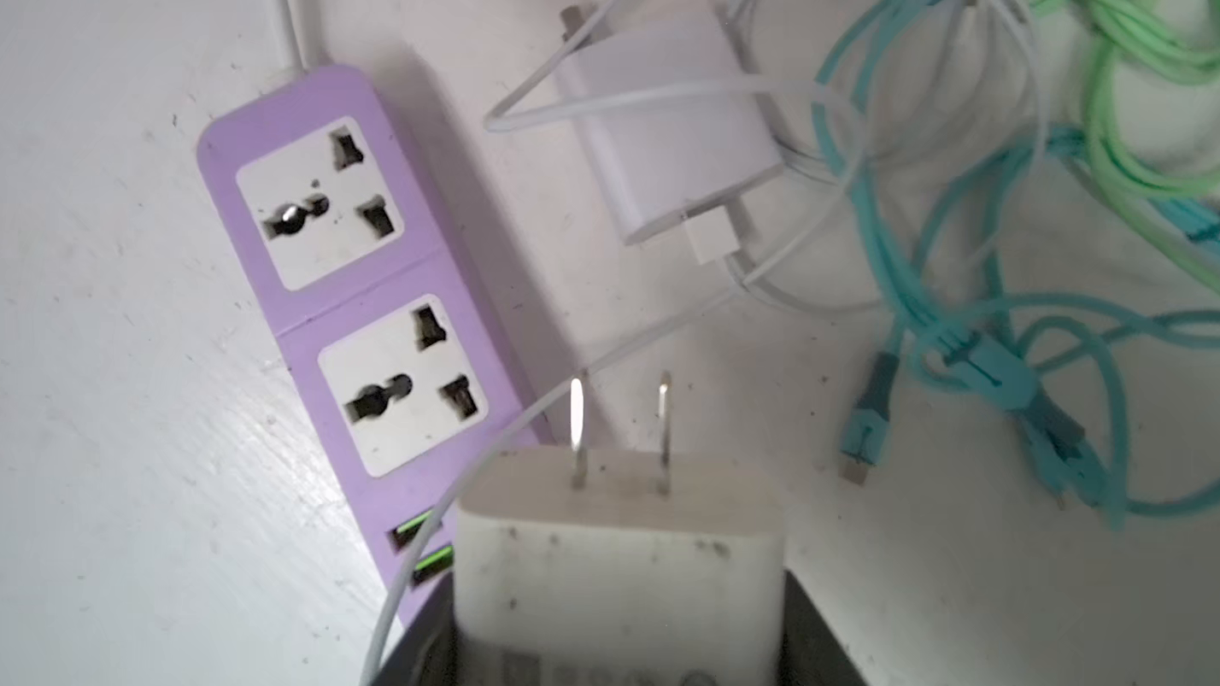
Considering only the image's vertical axis, the way the white charger plug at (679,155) lies from the purple power strip is up.
In this photo, the way the purple power strip must go, left or right, to reach the white charger plug is right.
